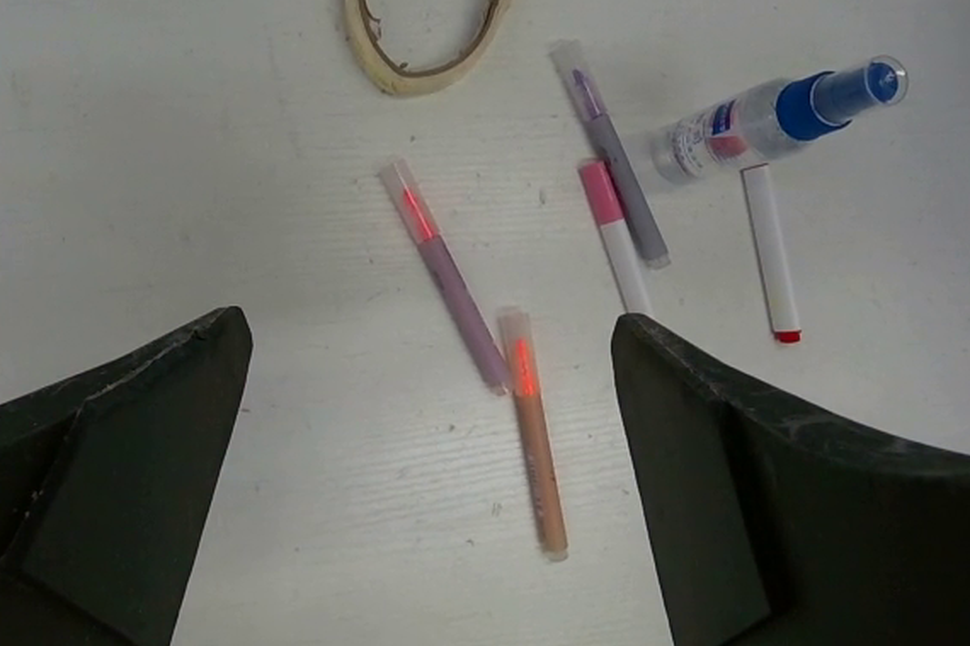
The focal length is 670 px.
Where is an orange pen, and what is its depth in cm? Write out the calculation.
Position in the image: (516, 328)
Opposite edges: (512, 310), (558, 559)
Apparent size = √((558 - 512)² + (559 - 310)²) = 253 px
Real size ≈ 12.1 cm
Depth = focal length · real size / apparent size = 670 · 12.1 / 253 = 32.0 cm
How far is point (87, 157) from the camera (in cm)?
29.2
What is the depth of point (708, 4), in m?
0.35
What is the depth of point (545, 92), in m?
0.33
